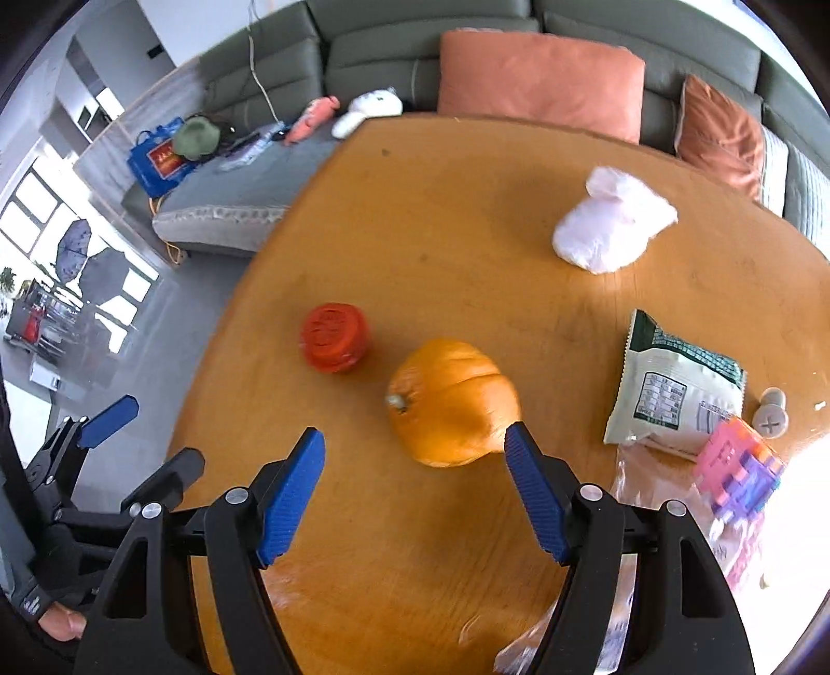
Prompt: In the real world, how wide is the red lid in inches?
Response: Approx. 1.6 inches.

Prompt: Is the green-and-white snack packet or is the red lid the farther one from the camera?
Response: The red lid.

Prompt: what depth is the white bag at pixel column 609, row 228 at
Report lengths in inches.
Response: Approx. 6.1 inches.

